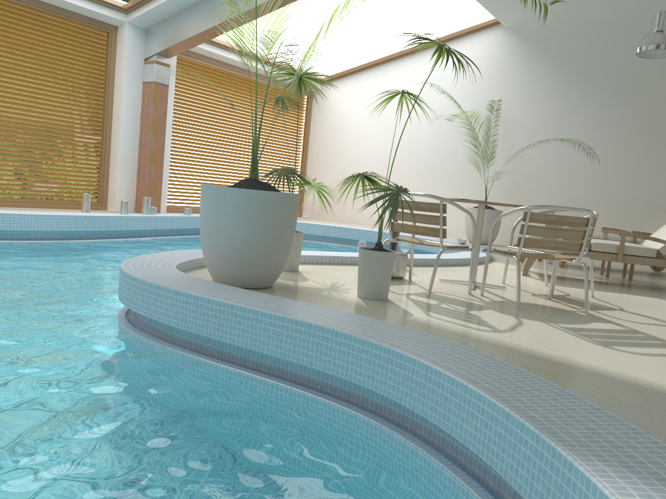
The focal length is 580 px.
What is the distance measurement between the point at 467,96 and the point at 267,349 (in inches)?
393

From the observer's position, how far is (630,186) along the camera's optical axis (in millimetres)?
9992

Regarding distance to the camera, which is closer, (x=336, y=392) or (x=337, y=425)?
(x=337, y=425)

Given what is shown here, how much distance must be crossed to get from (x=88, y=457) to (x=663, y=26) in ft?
27.7

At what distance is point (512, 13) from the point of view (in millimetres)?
10453

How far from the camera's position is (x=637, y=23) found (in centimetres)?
987

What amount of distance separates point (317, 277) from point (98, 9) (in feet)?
22.0

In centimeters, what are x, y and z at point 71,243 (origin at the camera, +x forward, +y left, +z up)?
(712, 323, 8)

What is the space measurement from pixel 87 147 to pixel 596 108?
8.80m

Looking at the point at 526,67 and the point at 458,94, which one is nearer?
the point at 526,67

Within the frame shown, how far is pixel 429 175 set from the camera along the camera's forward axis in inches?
477

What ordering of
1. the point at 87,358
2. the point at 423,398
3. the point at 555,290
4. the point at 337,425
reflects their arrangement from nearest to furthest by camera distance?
the point at 423,398
the point at 337,425
the point at 87,358
the point at 555,290

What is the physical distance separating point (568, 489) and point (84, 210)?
26.4 ft

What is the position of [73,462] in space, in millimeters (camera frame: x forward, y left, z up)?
(1836, 827, -680)

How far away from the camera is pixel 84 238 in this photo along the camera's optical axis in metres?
7.57

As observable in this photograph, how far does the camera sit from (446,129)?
11.9 m

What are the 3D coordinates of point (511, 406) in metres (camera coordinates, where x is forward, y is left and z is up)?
(1.76, -0.55, -0.48)

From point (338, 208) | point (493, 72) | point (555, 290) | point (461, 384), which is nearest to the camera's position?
point (461, 384)

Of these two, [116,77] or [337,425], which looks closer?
[337,425]

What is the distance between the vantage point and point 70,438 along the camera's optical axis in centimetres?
200

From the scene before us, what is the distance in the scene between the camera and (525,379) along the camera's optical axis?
6.77 feet

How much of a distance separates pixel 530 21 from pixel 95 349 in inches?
412

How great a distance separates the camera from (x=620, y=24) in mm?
10015
